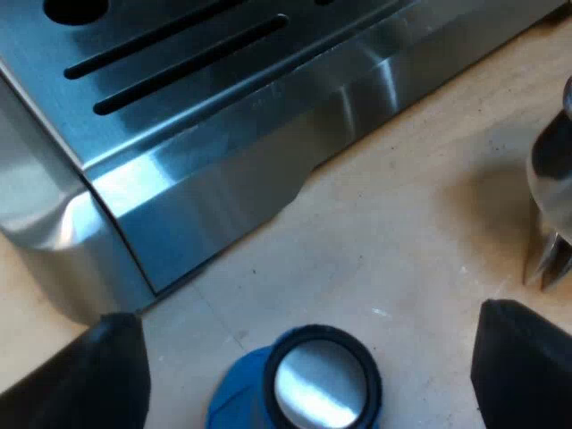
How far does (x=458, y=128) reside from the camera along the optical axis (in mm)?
233

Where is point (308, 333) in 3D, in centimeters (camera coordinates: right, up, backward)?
(0.3, -2.1, -11.0)

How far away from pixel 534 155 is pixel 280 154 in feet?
0.263

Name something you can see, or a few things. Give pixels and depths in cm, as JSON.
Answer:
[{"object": "wooden table", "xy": [401, 232], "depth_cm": 20.5}, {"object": "holder", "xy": [555, 197], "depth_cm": 16.2}, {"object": "blue tamper", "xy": [308, 389], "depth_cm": 10.4}]

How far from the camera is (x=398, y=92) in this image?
0.634 feet

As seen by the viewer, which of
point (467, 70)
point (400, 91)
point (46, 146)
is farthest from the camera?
point (467, 70)

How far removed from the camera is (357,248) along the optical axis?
0.199 metres

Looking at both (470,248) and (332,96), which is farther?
(470,248)

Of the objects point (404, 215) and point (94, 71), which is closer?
point (94, 71)

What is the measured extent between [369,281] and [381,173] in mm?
48

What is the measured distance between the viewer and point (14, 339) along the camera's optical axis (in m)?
0.172

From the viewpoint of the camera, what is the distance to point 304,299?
18.8 centimetres

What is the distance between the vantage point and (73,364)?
9.3 cm

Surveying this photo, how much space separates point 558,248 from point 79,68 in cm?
16.3

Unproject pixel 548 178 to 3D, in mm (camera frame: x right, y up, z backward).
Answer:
(76, 15, -164)

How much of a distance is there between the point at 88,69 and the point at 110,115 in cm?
1.9

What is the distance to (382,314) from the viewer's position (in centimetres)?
18.8

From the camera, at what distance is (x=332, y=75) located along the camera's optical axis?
6.64 inches
